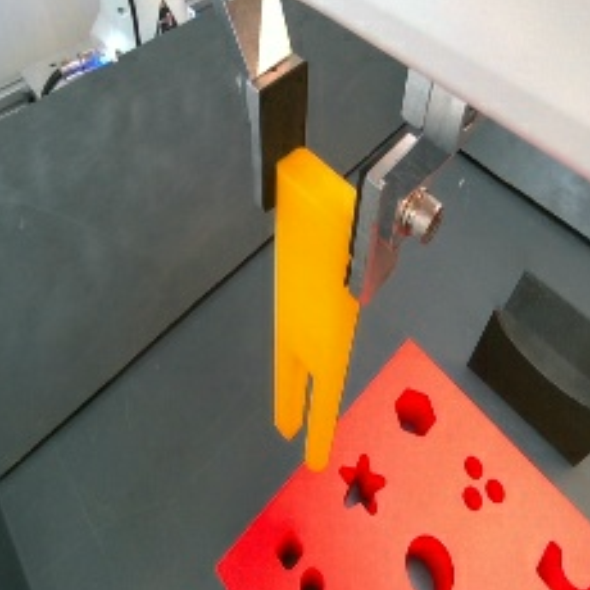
Input: Is the point at (473, 537) less than 600 mm from the camera?
A. No
B. Yes
Output: B
Input: Estimate the camera's range to the point at (581, 357).
A. 197 mm
B. 421 mm
C. 1928 mm
D. 901 mm
Output: B
Input: Looking at this photo, what's the depth of the point at (373, 91)?
A. 589 mm
B. 119 mm
C. 202 mm
D. 345 mm
Output: A
Input: Please tell me the depth of the point at (357, 124) as seen from the camera.
A. 576 mm
B. 1094 mm
Output: A
Input: Find the distance between the point at (511, 175) and the camera.
A. 563 mm
B. 1069 mm
Output: A
Input: quick q: the point at (311, 209) under 300 mm from the cam?
A. Yes
B. No
Output: A
Input: the camera and the point at (434, 152) less than 59 mm apart?
A. Yes
B. No
Output: B
